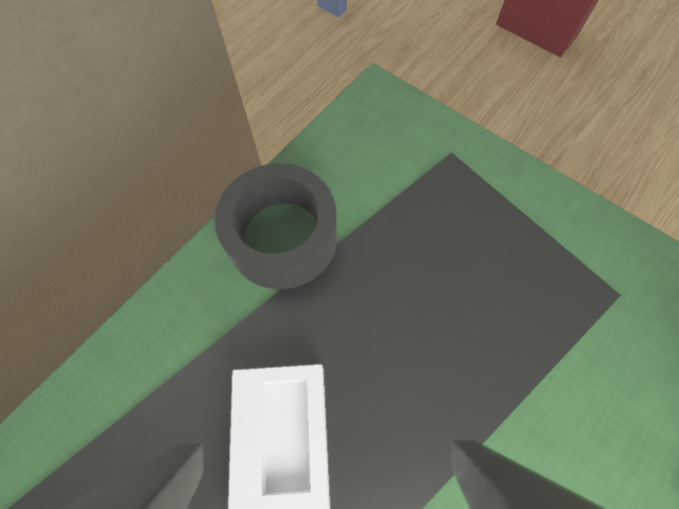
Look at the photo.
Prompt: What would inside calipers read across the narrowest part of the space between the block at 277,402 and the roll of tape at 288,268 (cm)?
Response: 7.6

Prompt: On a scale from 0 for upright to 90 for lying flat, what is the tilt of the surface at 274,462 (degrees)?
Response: 90

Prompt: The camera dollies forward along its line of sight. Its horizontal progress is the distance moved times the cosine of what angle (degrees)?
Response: 67

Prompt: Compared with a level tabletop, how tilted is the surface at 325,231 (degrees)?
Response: 1

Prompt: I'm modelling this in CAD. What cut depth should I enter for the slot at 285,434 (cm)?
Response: 1.7

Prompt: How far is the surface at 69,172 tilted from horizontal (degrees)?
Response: 90

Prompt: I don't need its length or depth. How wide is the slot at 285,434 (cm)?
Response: 3.6

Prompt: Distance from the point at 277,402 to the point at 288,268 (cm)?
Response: 11.1

